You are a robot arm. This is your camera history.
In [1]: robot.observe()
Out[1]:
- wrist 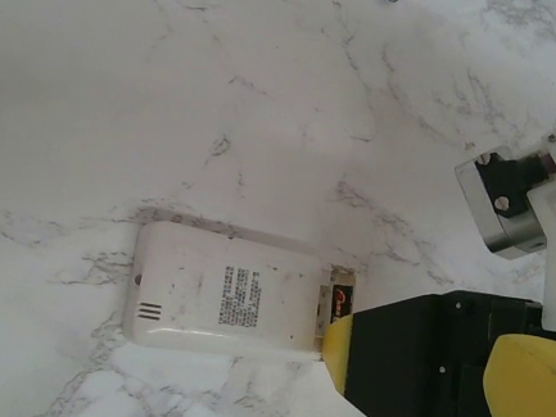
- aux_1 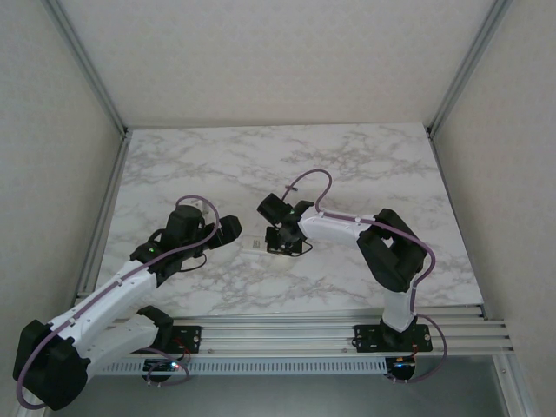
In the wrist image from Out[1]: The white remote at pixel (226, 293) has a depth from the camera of 22.2 centimeters.
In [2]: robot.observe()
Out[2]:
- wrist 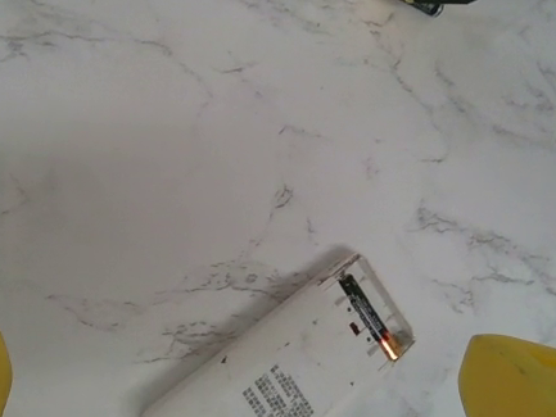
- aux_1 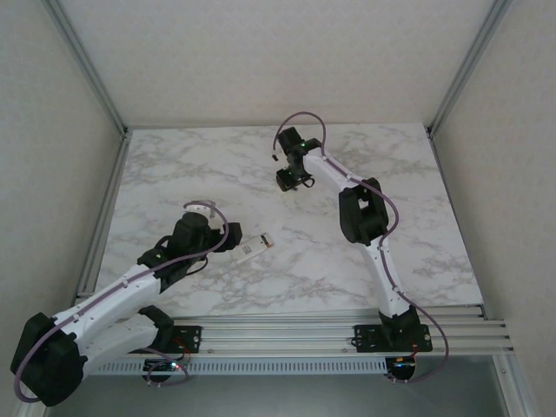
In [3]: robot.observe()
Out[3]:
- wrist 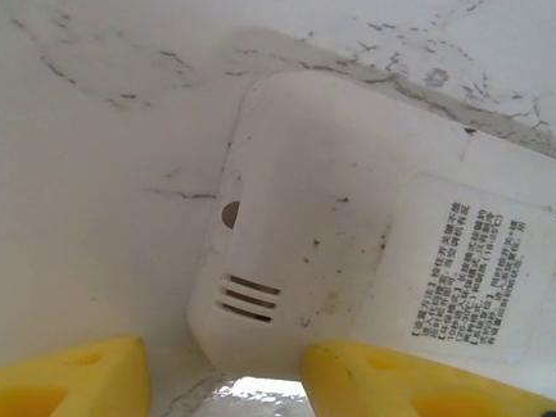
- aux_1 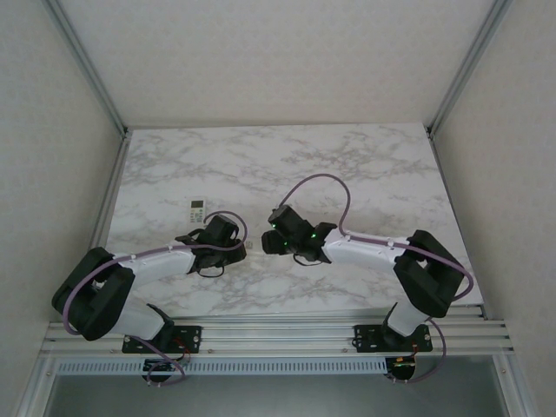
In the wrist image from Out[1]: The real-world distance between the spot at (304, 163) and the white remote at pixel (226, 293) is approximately 9.6 centimeters.
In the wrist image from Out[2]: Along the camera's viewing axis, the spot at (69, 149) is 20.7 centimeters out.
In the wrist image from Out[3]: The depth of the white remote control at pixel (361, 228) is 8.4 centimeters.
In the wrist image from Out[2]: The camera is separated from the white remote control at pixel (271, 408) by 19.6 centimeters.
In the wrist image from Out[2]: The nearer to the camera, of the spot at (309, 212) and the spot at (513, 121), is the spot at (309, 212).
